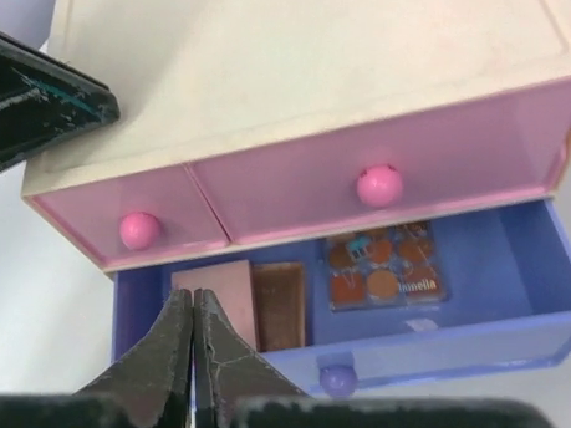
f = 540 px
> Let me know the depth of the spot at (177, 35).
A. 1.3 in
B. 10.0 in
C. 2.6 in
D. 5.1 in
B. 10.0 in
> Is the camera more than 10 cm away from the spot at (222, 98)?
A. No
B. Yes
B. Yes
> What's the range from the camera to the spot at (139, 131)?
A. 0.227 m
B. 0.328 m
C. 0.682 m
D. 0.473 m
A. 0.227 m
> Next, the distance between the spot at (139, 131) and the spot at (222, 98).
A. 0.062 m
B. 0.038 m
B. 0.038 m
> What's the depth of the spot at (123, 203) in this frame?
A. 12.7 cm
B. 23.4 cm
B. 23.4 cm
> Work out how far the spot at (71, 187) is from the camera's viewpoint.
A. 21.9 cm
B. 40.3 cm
A. 21.9 cm
